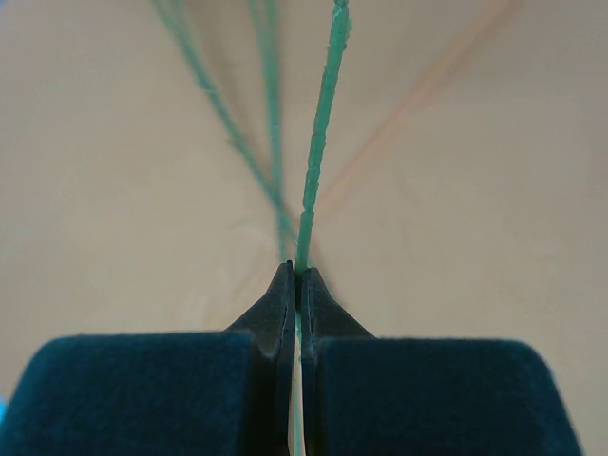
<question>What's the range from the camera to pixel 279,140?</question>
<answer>~26.7 cm</answer>
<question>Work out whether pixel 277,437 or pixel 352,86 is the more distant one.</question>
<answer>Pixel 352,86</answer>
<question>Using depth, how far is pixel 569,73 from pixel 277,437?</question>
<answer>~29.5 cm</answer>
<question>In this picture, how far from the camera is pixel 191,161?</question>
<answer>~27.3 cm</answer>
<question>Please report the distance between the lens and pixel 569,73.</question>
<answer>~24.9 cm</answer>
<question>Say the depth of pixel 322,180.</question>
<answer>~26.8 cm</answer>
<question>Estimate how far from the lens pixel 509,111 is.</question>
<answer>~25.4 cm</answer>
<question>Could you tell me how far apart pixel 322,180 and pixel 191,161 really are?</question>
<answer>~9.7 cm</answer>
